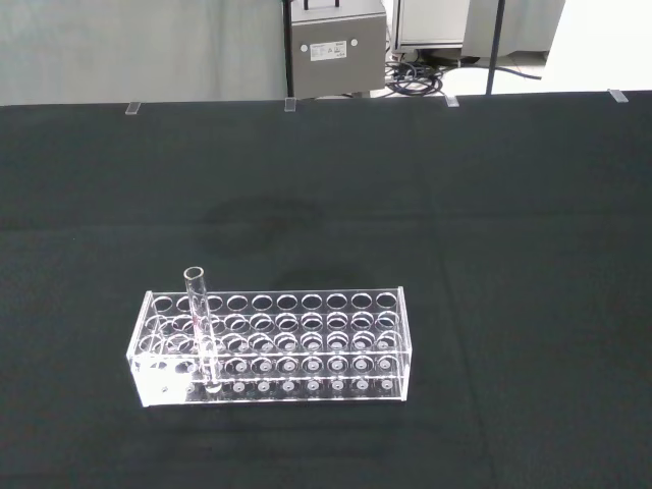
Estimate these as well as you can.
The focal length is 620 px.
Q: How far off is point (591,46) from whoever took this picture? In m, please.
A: 1.633m
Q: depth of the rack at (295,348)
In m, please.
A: 0.592m
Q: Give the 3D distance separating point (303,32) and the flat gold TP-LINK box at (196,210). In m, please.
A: not in view
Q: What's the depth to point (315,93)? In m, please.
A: 2.139m
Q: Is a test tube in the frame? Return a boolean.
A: true
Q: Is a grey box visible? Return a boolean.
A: true
